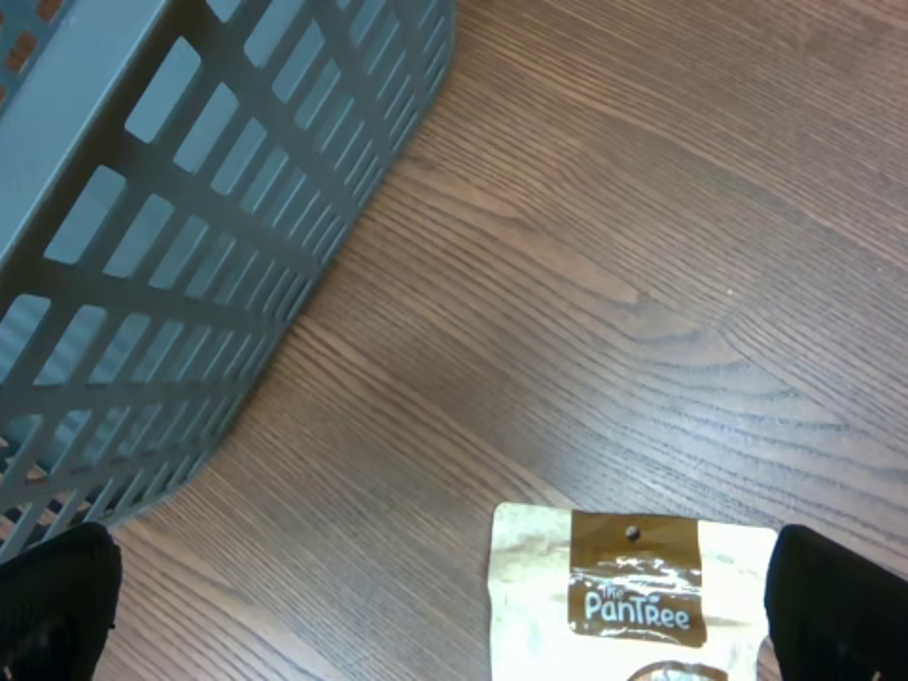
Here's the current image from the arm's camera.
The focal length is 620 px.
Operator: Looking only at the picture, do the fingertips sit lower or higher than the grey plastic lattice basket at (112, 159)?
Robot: In the picture, the fingertips appear lower than the grey plastic lattice basket at (112, 159).
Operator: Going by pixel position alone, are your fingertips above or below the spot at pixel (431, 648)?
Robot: The fingertips appear above the spot at pixel (431, 648) in the image.
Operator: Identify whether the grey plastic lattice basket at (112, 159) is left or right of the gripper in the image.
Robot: Easy: left.
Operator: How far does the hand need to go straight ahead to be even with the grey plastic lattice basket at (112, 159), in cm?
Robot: Close to 7.6 cm.
